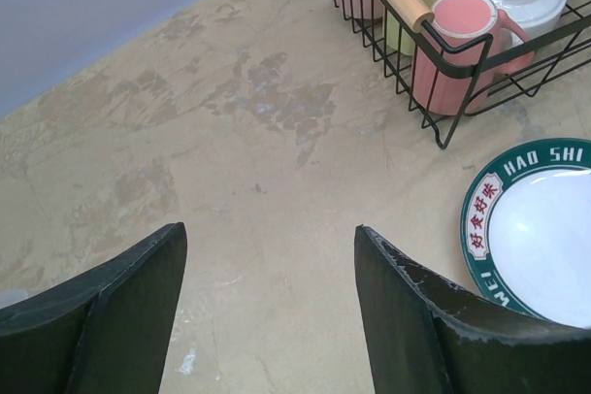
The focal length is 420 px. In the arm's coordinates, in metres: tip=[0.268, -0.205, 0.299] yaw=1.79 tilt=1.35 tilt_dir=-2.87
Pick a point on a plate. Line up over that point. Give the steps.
Plate: pixel (579, 223)
Where the gripper would land: (345, 333)
Gap right in the image ≈ 0.224 m
Gap up in the image ≈ 0.087 m
Image right, in the arm's axes = (cos(yaw), sin(yaw)) = (cos(1.79), sin(1.79)) = (-0.217, 0.976)
Image up, in the arm's axes = (-sin(yaw), cos(yaw)) = (-0.976, -0.217)
Move = gap right × image right + gap up × image up = 0.224 × (-0.217, 0.976) + 0.087 × (-0.976, -0.217) = (-0.134, 0.200) m
New position = tip + move = (0.268, -0.205) + (-0.134, 0.200) = (0.134, -0.005) m
Distance to move = √((-0.134)² + 0.200²) = 0.241 m
Lined up already (within 0.02 m)? 0.241 ≥ 0.02, so no
